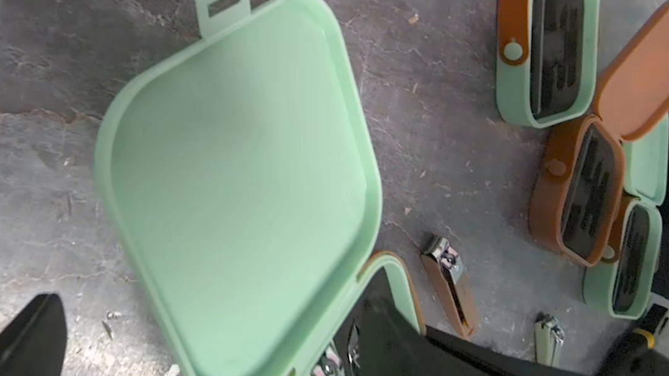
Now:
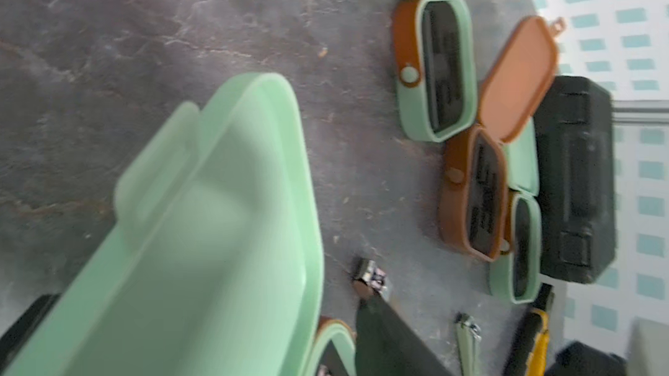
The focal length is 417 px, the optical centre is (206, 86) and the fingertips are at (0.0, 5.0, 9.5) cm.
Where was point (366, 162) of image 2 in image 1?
[450, 139]
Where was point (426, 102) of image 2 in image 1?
[529, 83]
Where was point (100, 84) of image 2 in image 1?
[188, 30]
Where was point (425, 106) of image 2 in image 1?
[527, 87]
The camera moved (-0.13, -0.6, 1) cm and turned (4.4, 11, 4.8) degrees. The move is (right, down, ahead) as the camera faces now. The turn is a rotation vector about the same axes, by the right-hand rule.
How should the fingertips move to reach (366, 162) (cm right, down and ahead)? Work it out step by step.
Match in image 1: (450, 139)
Lens distortion: small, but non-square pixels can throw off triangulation
Depth by eye ≈ 29.0 cm
Right of the camera ≈ 11.1 cm
Down from the camera ≈ 5.0 cm
Offset = (right, down, depth) − fingertips = (11.1, 5.0, 29.0) − (0.0, 5.0, 9.5) = (11.1, 0.0, 19.5) cm
Is that point where the fingertips would close? no
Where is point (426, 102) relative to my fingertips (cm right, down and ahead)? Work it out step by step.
Match in image 1: (529, 83)
Lens distortion: small, but non-square pixels can throw off triangulation
Depth by eye ≈ 30.7 cm
Right of the camera = (x − centre x) × depth ÷ focal length = (426 − 206) × 30.7 ÷ 417 = 16.2 cm
Down from the camera = (y − centre y) × depth ÷ focal length = (102 − 86) × 30.7 ÷ 417 = 1.2 cm
Offset = (right, down, depth) − fingertips = (16.2, 1.2, 30.7) − (0.0, 5.0, 9.5) = (16.2, -3.8, 21.2) cm
Is that point where the fingertips would close? no
